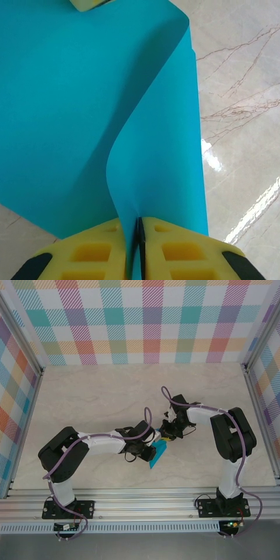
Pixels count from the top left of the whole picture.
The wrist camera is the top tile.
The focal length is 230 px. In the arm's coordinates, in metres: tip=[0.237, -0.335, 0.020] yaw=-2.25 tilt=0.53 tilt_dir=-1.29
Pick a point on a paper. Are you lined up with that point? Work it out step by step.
Paper: pixel (38, 105)
Spot straight below the gripper: (135, 227)
Error right in the picture ≈ -0.036 m
Error up in the picture ≈ 0.047 m
Picture right, in the arm's axes = (cos(yaw), sin(yaw)) = (cos(-2.25), sin(-2.25)) = (-0.628, -0.778)
Picture up, in the arm's axes = (-sin(yaw), cos(yaw)) = (0.778, -0.628)
Move = error right × picture right + error up × picture up = -0.036 × (-0.628, -0.778) + 0.047 × (0.778, -0.628) = (0.059, -0.002) m
New position = tip + move = (0.237, -0.335) + (0.059, -0.002) = (0.296, -0.337) m
Length of the move = √(0.059² + (-0.002)²) = 0.059 m
Lined up (within 0.02 m)? 0.059 ≥ 0.02, so no
